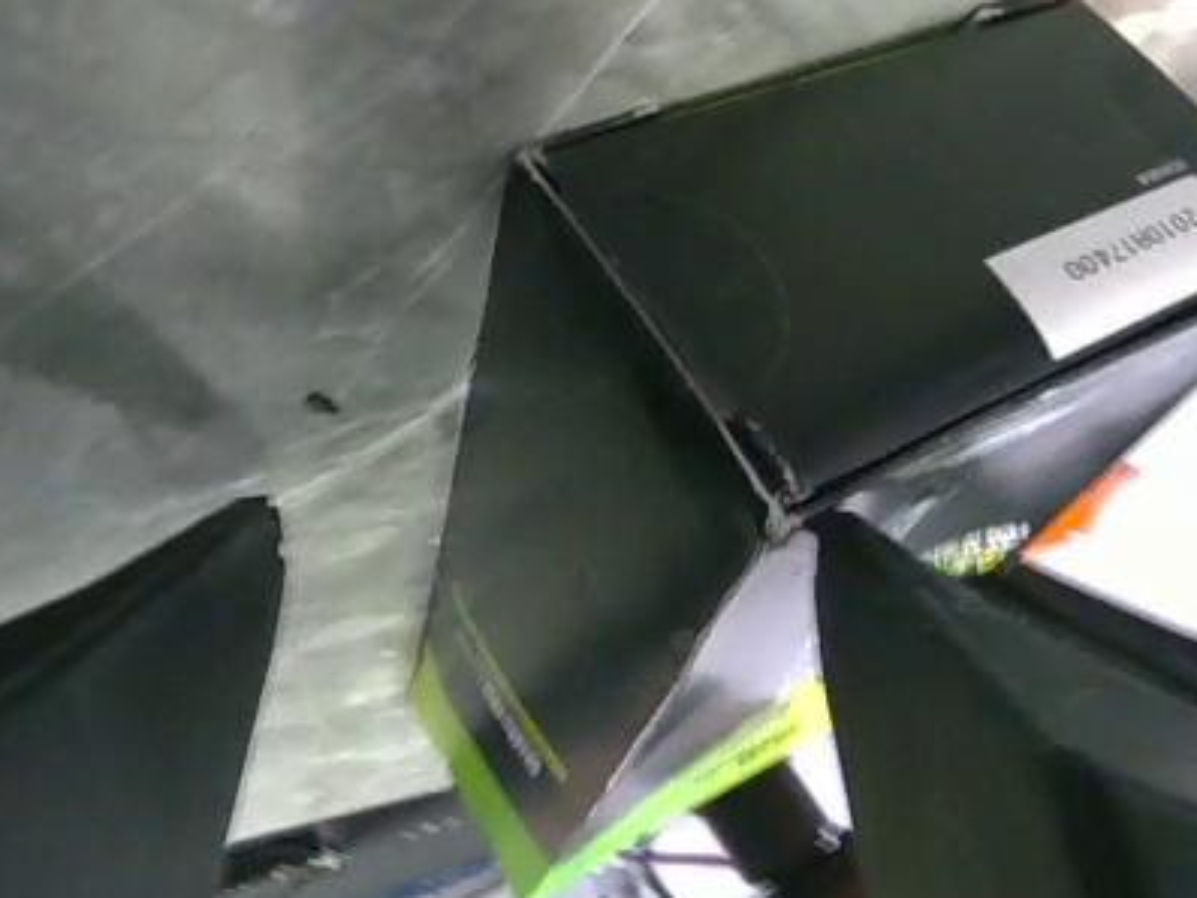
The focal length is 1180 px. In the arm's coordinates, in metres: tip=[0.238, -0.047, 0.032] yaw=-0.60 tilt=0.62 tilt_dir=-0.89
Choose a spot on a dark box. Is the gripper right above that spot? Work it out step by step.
Dark box: at (893, 284)
Where the gripper would land: (433, 368)
Error right in the picture ~ 0.044 m
Error up in the picture ~ 0.028 m
Picture right, in the arm's axes = (cos(yaw), sin(yaw)) = (cos(-0.60), sin(-0.60)) = (0.825, -0.565)
Picture up, in the arm's axes = (-sin(yaw), cos(yaw)) = (0.565, 0.825)
Move = error right * picture right + error up * picture up = 0.044 * (0.825, -0.565) + 0.028 * (0.565, 0.825) = (0.052, -0.002) m
Goal = tip + move = (0.238, -0.047) + (0.052, -0.002) = (0.290, -0.049) m
Length of the move = sqrt(0.052**2 + (-0.002)**2) = 0.052 m
Lined up (within 0.02 m)? 0.052 >= 0.02, so no
